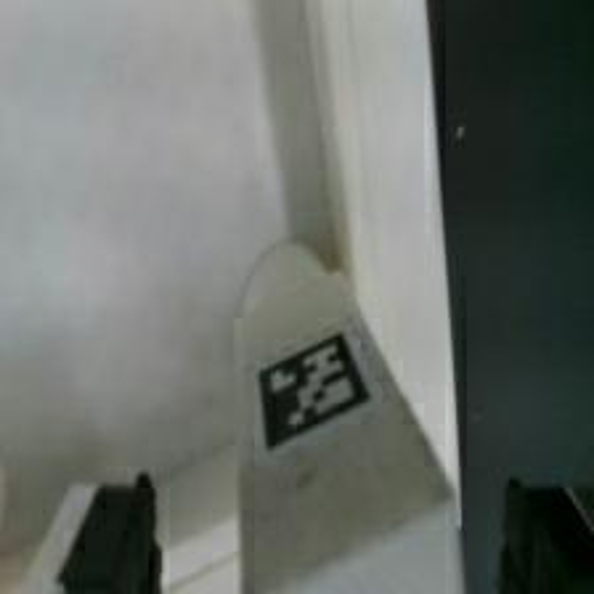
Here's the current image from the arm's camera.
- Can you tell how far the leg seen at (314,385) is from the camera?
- 8.6 cm
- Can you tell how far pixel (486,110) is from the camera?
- 14.8 cm
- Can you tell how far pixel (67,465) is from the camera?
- 14.3 cm
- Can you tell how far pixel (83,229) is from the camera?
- 13.2 cm
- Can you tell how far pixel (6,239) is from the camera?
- 12.9 cm
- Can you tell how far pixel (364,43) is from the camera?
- 10.9 cm
